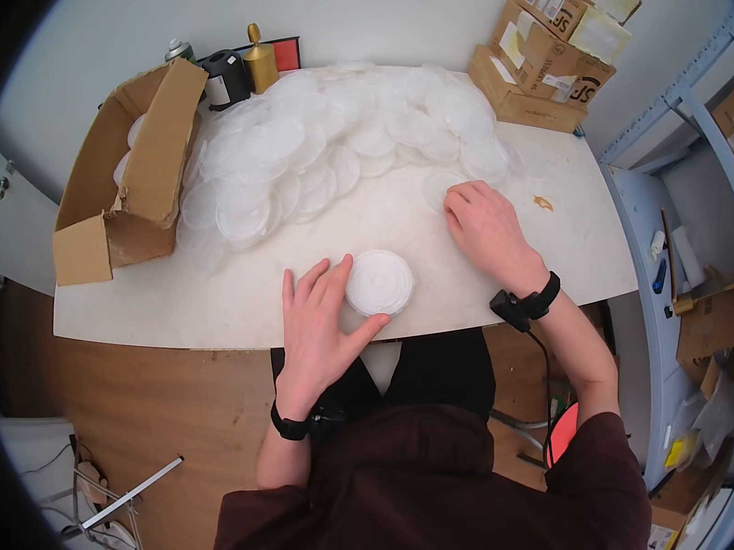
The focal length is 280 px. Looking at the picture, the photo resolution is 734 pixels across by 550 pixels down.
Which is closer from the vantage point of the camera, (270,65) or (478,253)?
(478,253)

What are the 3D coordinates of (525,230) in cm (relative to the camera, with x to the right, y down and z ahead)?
(27.7, -7.8, 43.4)

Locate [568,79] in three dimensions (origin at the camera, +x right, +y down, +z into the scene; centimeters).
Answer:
(39.2, -39.5, 35.0)

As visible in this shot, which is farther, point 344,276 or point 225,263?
point 225,263

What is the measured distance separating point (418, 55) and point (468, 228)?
0.526m

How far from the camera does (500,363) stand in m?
1.078

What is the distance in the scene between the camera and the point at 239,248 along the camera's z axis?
384mm

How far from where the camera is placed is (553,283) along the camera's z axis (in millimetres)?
320

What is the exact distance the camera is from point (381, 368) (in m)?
0.637

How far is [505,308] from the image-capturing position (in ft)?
1.182

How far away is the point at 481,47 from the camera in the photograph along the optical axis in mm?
464

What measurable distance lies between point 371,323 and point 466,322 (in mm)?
143

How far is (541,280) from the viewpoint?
315 millimetres

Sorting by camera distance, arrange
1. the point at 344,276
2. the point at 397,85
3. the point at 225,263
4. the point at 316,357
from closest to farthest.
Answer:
the point at 316,357, the point at 344,276, the point at 225,263, the point at 397,85

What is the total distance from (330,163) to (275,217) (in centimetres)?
11.9

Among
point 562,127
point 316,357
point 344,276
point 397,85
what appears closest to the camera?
point 316,357

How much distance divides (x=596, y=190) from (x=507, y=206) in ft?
1.227

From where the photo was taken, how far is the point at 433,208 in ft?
1.409

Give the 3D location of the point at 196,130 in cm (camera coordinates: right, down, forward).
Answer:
(-37.4, -30.1, 46.4)

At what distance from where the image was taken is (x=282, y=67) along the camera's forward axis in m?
0.530

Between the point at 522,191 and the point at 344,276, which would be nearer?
the point at 344,276

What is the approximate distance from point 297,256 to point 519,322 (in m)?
0.338

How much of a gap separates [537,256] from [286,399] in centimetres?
37.3
